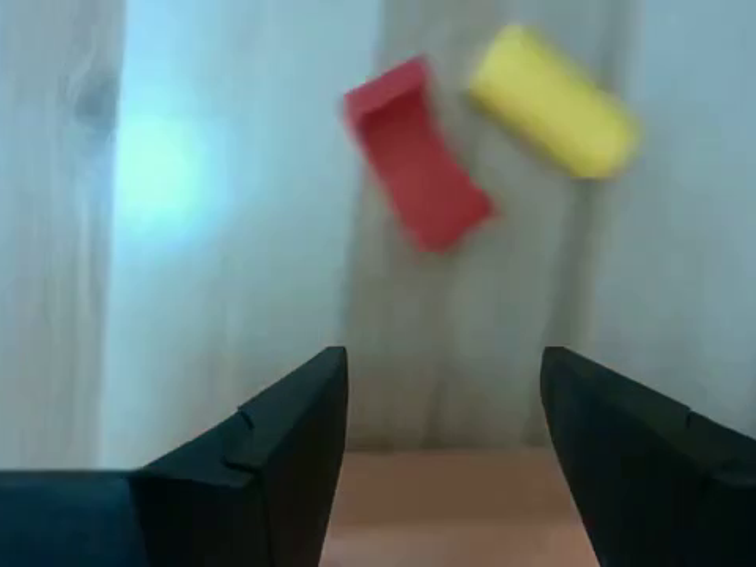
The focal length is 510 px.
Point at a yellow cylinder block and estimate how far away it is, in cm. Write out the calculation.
Location: (531, 87)
Edges: (485, 54), (627, 156)
Size in pixels = √((627 - 485)² + (156 - 54)²) = 175 px
True size ≈ 6.4 cm
Depth = focal length × true size / size in pixels = 510 × 6.4 / 175 = 18.7 cm
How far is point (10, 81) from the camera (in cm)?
16.9
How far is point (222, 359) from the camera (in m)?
0.201
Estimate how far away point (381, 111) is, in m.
0.176
